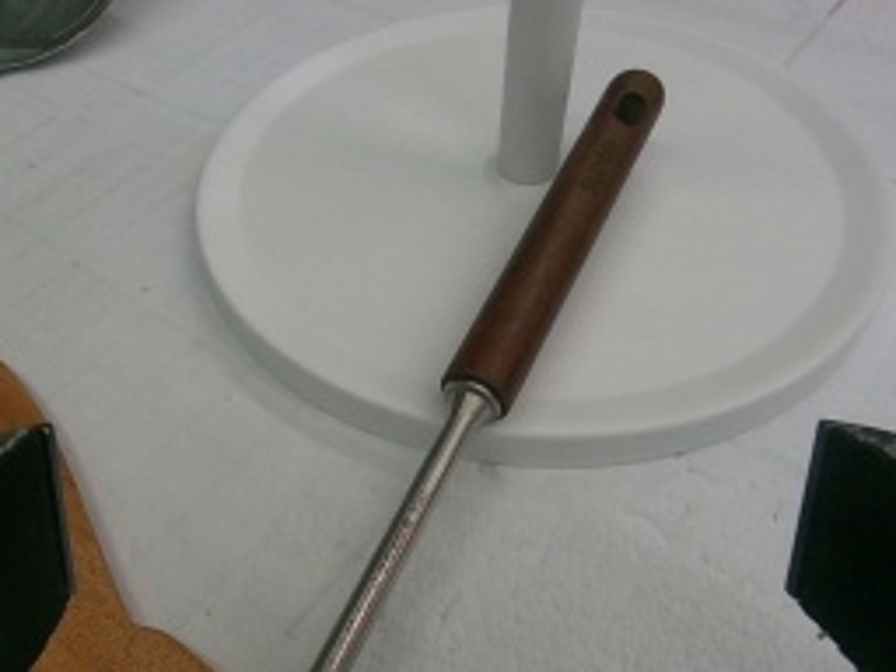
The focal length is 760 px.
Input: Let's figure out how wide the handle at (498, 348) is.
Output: approximately 0.6 inches
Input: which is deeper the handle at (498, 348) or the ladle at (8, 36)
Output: the ladle
